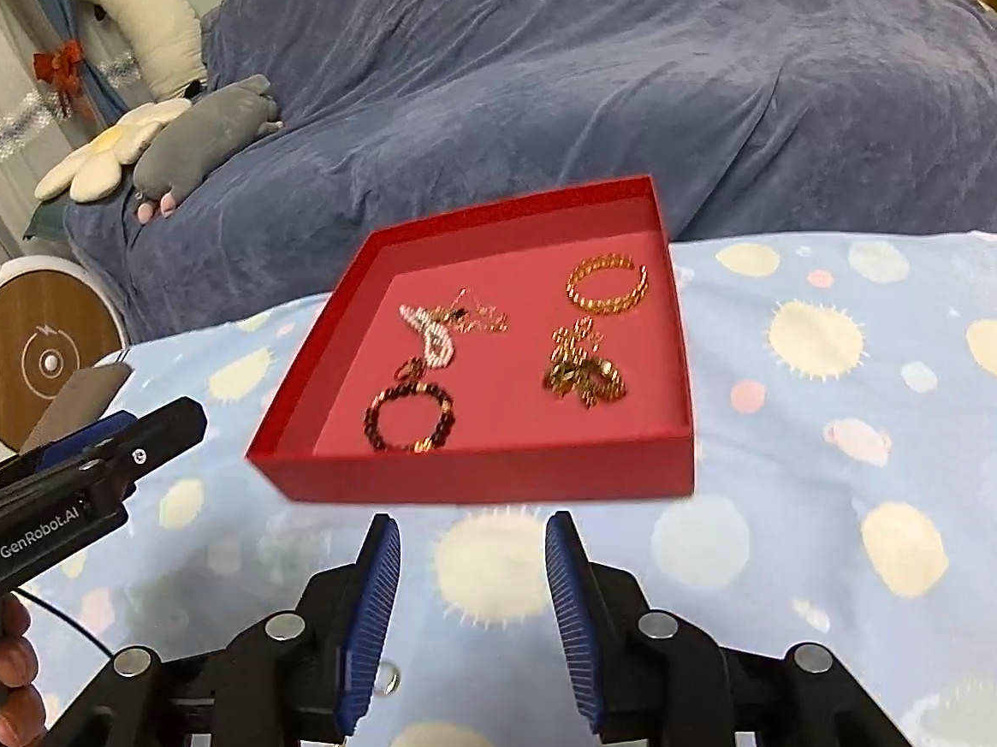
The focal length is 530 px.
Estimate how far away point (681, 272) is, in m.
0.341
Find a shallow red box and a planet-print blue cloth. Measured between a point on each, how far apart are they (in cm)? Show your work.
Shallow red box: pixel (501, 240), depth ≈ 41.9 cm
Planet-print blue cloth: pixel (905, 553), depth ≈ 16.4 cm
Difference across the image ≈ 25.5 cm
Depth difference = 41.9 − 16.4 = 25.5 cm
Straight-line distance = √(difference across the image² + depth difference²) = √(25.5² + 25.5²) = 36.1 cm
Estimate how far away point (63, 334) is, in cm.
97.2
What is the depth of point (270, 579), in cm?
27.5
